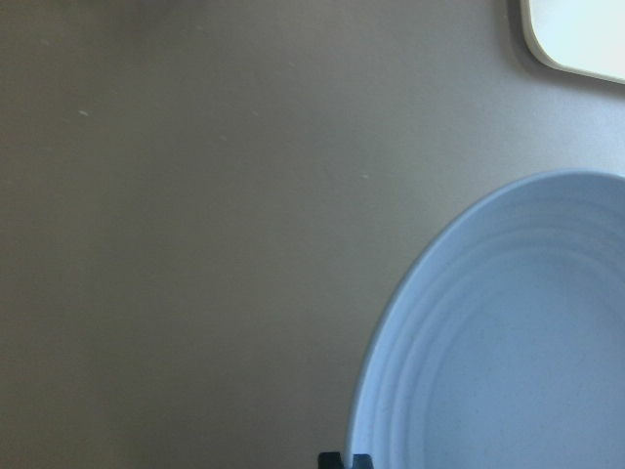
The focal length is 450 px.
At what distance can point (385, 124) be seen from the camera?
1.001ft

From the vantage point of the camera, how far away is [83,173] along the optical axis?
0.23m

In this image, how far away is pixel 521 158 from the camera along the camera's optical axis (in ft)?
1.16

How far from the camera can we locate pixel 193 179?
0.814 ft

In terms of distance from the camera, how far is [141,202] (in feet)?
0.77

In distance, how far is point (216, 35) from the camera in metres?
0.26

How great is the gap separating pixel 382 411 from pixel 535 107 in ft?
0.98

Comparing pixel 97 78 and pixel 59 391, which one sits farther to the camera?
pixel 97 78

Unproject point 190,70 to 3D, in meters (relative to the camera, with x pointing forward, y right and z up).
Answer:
(0.254, -0.068, 0.093)

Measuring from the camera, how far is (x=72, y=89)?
0.749 feet

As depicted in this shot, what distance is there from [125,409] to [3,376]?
55 millimetres

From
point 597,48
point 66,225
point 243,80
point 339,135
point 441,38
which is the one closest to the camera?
point 66,225

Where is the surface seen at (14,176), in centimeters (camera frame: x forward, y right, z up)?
(21.3, -14.1, 2.9)

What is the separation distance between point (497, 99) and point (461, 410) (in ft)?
0.83

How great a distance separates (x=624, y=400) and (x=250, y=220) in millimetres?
208

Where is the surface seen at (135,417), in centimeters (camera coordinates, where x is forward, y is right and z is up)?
(22.3, -8.7, -8.9)

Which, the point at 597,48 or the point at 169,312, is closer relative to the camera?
the point at 169,312

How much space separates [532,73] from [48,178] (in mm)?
360

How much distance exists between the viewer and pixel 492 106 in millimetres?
349

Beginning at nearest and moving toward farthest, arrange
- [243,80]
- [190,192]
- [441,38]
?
[190,192]
[243,80]
[441,38]

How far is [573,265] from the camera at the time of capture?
0.691 feet

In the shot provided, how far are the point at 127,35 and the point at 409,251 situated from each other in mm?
209

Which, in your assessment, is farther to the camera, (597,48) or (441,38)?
(597,48)
